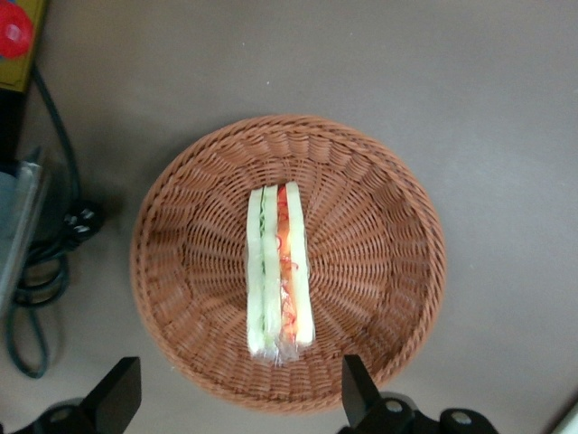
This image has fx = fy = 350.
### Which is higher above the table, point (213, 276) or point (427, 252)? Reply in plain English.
It's point (427, 252).

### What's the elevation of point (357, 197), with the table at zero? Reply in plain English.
Its height is 0.015 meters.

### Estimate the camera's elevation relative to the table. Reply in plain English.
The camera is at 0.358 meters.

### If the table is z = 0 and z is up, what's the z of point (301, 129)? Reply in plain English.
Its height is 0.057 meters.

